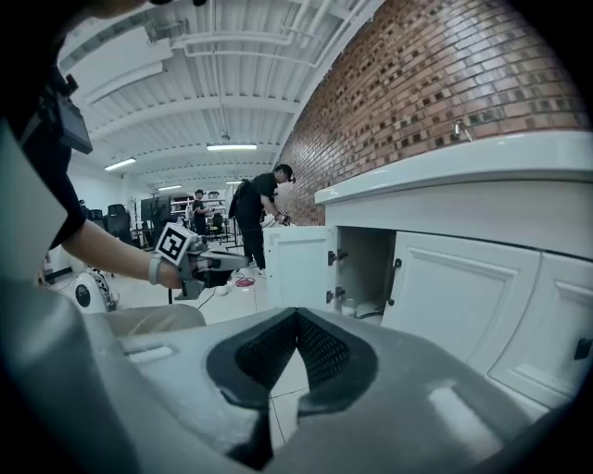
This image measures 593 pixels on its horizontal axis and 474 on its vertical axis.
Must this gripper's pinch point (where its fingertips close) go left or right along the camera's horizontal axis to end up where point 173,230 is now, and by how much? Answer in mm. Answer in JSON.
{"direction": "left", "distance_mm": 238}

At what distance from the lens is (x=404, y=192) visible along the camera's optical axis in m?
0.26

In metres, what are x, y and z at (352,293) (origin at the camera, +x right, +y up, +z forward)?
(0.273, -0.277, 0.646)

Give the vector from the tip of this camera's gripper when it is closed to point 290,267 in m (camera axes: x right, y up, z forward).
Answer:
(-0.021, -0.056, 0.417)

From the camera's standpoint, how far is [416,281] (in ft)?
0.81

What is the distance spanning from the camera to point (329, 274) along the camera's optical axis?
571 mm

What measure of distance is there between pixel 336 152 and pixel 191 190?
5840mm

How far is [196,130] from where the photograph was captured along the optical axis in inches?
94.81

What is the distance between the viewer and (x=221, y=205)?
480.0cm

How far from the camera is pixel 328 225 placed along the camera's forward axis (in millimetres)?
595

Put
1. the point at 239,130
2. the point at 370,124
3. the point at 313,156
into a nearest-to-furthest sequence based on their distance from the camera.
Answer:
the point at 370,124 → the point at 313,156 → the point at 239,130

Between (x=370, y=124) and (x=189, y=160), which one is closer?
(x=370, y=124)

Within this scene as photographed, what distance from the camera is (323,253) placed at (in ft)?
1.81

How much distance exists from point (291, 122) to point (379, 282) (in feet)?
10.15

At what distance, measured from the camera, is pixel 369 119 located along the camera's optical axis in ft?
2.53

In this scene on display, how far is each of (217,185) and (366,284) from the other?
5.80m

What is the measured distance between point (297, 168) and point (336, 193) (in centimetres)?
204.0

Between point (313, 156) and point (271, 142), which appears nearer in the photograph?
point (313, 156)

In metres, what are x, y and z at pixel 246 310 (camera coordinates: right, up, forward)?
(-0.420, -0.588, 1.027)

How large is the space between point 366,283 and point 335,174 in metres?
1.04

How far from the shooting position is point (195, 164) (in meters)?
3.93

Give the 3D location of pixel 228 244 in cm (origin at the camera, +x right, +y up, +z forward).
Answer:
(-201.8, -19.0, 383.1)

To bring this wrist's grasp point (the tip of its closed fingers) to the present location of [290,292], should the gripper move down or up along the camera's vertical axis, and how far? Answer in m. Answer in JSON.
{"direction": "down", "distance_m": 0.162}

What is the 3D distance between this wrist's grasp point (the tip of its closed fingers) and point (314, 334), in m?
0.04

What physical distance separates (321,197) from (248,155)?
4518 mm

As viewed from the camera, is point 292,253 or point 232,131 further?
point 232,131

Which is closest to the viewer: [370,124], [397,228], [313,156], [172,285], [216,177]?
[172,285]
